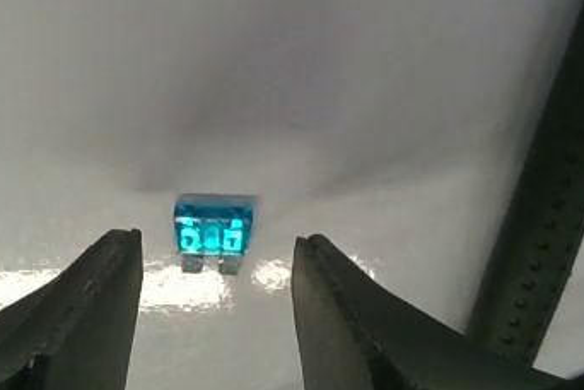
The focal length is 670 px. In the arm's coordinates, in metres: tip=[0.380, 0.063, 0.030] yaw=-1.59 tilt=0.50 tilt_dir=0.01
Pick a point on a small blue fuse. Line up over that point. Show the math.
Small blue fuse: pixel (214, 224)
Where the gripper would land: (206, 219)
Error right in the image ≈ 0.002 m
Error up in the image ≈ -0.002 m
Image right, in the arm's axes = (cos(yaw), sin(yaw)) = (cos(-1.59), sin(-1.59)) = (-0.019, -1.000)
Image up, in the arm's axes = (-sin(yaw), cos(yaw)) = (1.000, -0.019)
Move = error right × image right + error up × image up = 0.002 × (-0.019, -1.000) + (-0.002) × (1.000, -0.019) = (-0.002, -0.002) m
Target = tip + move = (0.380, 0.063) + (-0.002, -0.002) = (0.378, 0.061) m
Distance to move = √((-0.002)² + (-0.002)²) = 0.003 m
Lined up before the move (within 0.02 m)? 0.003 < 0.02, so yes
